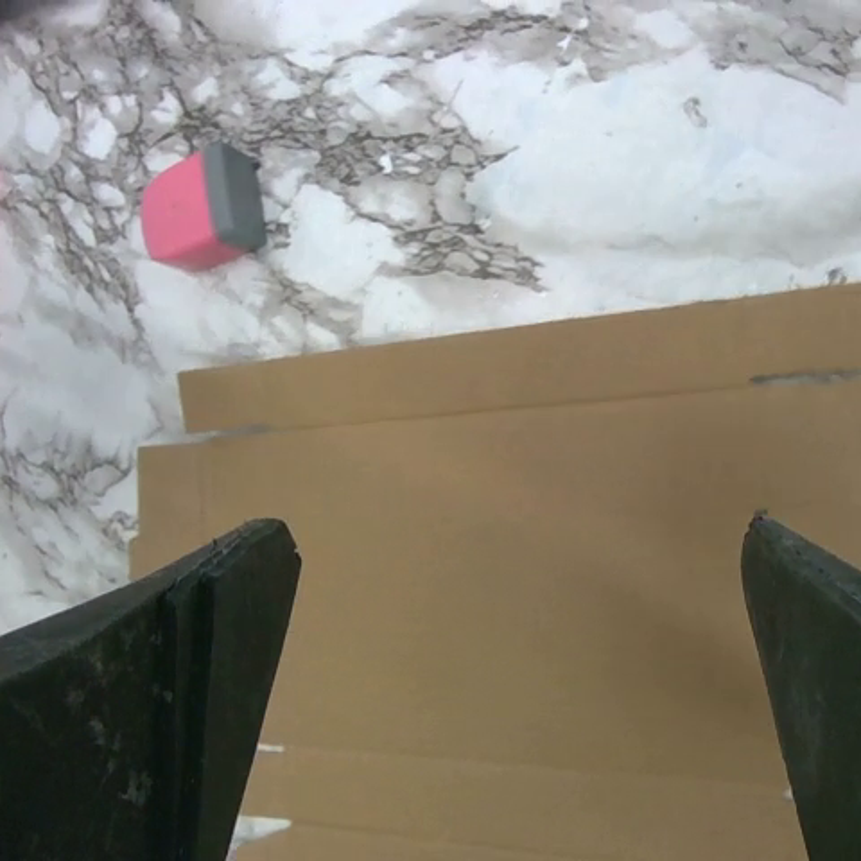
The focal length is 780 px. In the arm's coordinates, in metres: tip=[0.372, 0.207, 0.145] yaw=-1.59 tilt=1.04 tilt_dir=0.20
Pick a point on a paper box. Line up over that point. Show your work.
Paper box: at (549, 503)
Where the gripper would land: (662, 532)
Offset right in the image ≈ -0.041 m
Offset up in the image ≈ 0.011 m
Image right, in the arm's axes = (cos(yaw), sin(yaw)) = (cos(-1.59), sin(-1.59)) = (-0.019, -1.000)
Image up, in the arm's axes = (-sin(yaw), cos(yaw)) = (1.000, -0.019)
Move = offset right * image right + offset up * image up = -0.041 * (-0.019, -1.000) + 0.011 * (1.000, -0.019) = (0.012, 0.041) m
Goal = tip + move = (0.372, 0.207) + (0.012, 0.041) = (0.384, 0.248) m
Length of the move = sqrt(0.012^2 + 0.041^2) = 0.043 m
Lined up before the move (within 0.02 m)? 0.043 >= 0.02, so no
